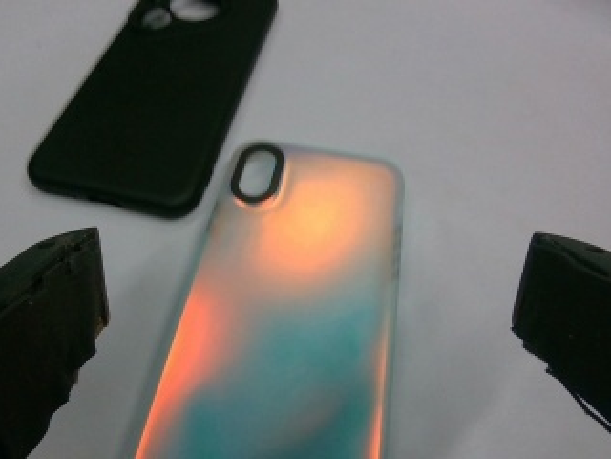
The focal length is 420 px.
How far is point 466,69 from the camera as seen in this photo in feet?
0.76

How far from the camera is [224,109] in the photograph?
0.19m

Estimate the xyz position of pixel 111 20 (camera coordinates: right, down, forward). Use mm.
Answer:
(-114, -123, 233)

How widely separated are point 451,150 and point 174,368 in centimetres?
15.5

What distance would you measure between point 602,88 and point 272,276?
208 mm

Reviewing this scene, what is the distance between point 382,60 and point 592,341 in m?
0.19

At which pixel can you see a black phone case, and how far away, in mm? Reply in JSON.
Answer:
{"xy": [153, 106], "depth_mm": 188}

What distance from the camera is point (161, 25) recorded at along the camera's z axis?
218mm

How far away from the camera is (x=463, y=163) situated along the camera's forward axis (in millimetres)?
198

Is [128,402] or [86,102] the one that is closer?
[128,402]

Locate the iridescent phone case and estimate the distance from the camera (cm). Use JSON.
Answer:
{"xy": [287, 316], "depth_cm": 15.0}

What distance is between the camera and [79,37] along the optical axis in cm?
22.4

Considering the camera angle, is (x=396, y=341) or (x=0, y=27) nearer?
(x=396, y=341)

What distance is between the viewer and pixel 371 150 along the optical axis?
0.20m

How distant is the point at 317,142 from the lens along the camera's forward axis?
0.20 meters

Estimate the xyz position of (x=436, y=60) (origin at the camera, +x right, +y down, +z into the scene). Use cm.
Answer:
(7.2, -9.3, 23.5)

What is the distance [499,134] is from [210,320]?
0.16 m

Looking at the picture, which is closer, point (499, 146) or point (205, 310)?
point (205, 310)

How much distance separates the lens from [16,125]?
0.19 m
